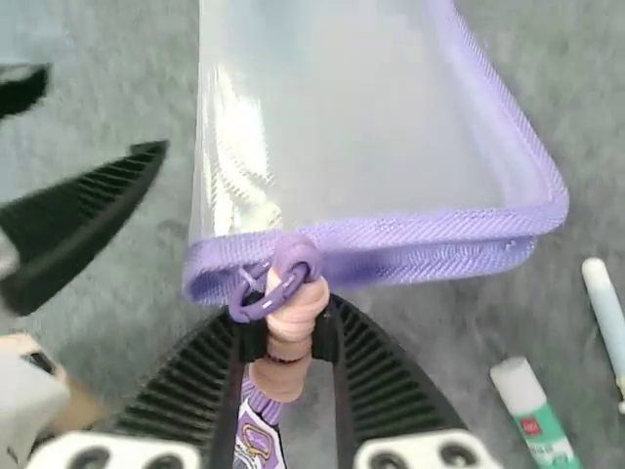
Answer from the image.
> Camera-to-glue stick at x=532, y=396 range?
22.3 cm
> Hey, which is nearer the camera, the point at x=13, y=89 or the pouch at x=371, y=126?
the point at x=13, y=89
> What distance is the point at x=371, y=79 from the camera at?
26.7 cm
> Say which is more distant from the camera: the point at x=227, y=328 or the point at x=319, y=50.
the point at x=319, y=50
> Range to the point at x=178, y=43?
26.9 cm
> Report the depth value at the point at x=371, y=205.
25.5 cm
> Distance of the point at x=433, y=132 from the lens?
26.1 cm
